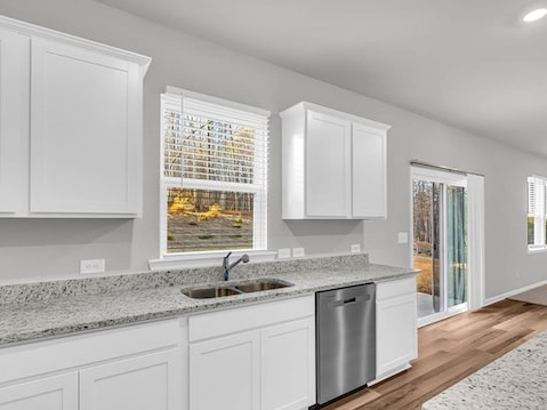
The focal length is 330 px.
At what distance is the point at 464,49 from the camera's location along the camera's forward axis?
2.72 meters

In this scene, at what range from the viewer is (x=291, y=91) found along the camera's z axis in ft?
10.3

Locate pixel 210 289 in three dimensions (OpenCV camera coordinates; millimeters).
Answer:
(-449, 610, 2327)

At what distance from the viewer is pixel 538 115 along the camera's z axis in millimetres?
4364

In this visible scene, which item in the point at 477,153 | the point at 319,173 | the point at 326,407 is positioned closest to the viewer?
the point at 326,407

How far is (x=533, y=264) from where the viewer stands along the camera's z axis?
6739 mm

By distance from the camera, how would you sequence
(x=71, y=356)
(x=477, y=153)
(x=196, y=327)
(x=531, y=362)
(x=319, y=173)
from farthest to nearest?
(x=477, y=153)
(x=319, y=173)
(x=196, y=327)
(x=71, y=356)
(x=531, y=362)

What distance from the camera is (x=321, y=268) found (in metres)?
3.13

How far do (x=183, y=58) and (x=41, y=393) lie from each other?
2.26 meters

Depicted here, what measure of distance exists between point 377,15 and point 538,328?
14.7 ft

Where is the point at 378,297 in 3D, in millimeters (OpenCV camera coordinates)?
(888, 785, 2731)

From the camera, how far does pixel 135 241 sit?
7.42 feet

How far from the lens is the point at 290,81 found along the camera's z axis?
313cm

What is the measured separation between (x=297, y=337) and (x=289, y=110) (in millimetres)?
1879

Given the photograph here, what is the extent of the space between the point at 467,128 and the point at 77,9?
502cm

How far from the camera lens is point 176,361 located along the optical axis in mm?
1740

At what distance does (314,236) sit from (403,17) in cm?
190

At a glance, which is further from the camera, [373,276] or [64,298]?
[373,276]

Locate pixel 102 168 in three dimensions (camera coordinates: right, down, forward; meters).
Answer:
(-0.98, -0.21, 1.89)

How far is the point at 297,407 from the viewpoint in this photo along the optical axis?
2203 millimetres

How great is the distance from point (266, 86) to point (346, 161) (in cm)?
100

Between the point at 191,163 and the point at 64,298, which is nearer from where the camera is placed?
the point at 64,298

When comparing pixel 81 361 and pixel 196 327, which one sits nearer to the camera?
pixel 81 361
